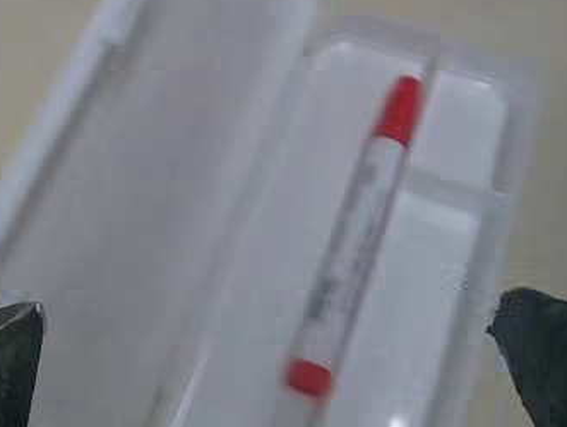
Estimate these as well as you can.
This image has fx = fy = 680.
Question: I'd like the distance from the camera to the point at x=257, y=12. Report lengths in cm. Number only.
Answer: 23.7

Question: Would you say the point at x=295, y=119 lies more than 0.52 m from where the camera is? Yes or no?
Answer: No

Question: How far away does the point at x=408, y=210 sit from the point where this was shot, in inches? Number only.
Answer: 9.7

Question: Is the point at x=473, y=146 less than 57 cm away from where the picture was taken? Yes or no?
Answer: Yes

